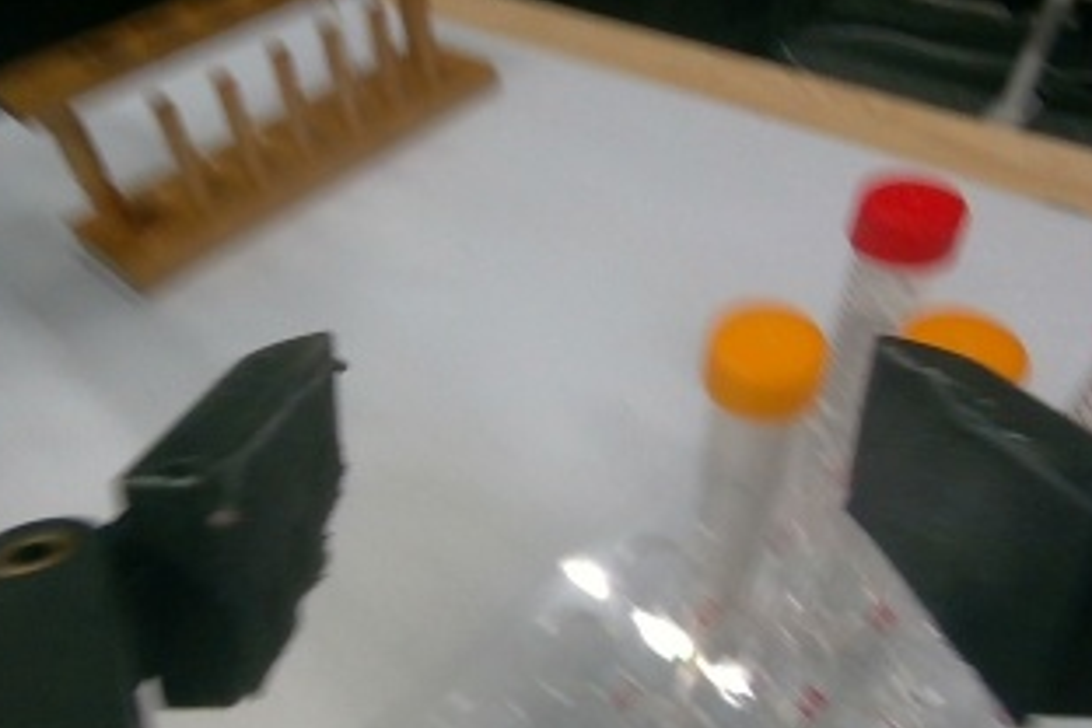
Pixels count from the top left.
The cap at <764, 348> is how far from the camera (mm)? I'd say 132 mm.
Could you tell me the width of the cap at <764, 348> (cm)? About 1.9 cm, judging by the image.
